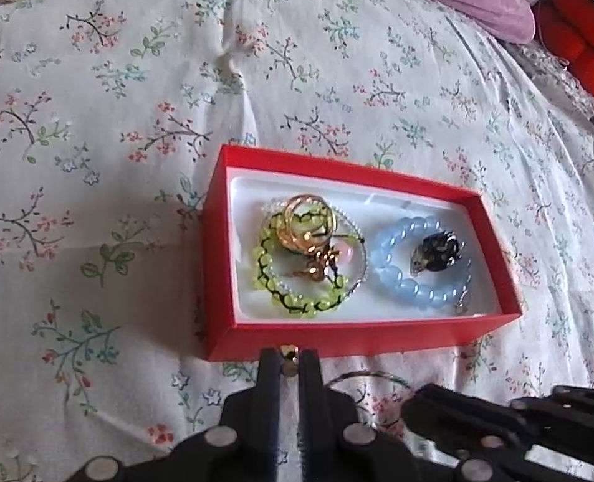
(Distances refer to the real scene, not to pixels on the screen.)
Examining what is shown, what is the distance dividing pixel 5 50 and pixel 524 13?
2.870 ft

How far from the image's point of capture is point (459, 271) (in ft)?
0.75

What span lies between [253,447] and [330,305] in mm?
107

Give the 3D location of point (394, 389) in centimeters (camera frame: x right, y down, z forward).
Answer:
(5.9, 8.8, 21.1)

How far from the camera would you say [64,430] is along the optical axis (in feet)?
0.45

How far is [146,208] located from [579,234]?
0.48 meters

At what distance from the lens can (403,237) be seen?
22.1cm

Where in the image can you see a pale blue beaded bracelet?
[406,279]

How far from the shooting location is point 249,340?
0.513ft

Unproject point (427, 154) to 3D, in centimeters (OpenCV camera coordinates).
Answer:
(11.7, -7.9, 32.5)

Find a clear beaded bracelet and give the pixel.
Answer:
[361,248]

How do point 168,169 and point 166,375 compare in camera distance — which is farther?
point 168,169

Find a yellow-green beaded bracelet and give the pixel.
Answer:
(297, 304)

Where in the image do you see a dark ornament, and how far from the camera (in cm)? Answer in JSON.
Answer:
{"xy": [437, 251], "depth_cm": 22.1}

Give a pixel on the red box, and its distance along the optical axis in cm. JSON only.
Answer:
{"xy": [353, 338], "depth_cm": 17.6}

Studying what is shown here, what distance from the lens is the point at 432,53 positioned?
0.39m

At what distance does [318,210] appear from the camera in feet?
0.67

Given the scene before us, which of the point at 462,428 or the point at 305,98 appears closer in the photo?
the point at 462,428

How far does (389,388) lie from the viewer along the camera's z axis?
0.690 ft

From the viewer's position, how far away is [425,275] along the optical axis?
0.22 metres

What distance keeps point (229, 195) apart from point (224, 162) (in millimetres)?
20

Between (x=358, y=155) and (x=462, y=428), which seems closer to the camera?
(x=462, y=428)
